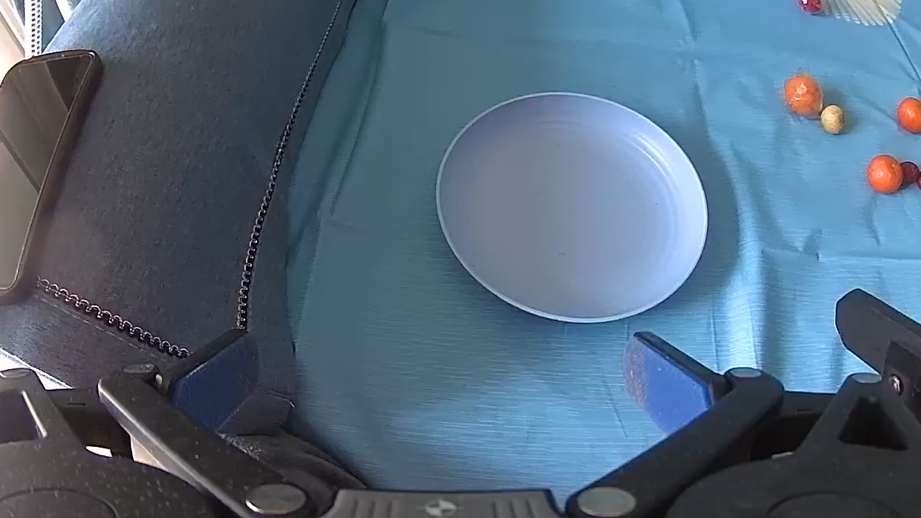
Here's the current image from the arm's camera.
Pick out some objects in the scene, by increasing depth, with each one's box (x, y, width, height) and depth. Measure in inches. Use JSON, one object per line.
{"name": "orange fruit", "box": [867, 154, 37, 40], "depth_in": 15.4}
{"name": "light blue plate", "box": [436, 93, 272, 229], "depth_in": 16.2}
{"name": "small yellow fruit", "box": [820, 105, 25, 30], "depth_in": 17.1}
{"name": "orange fruit", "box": [783, 74, 40, 43], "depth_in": 17.4}

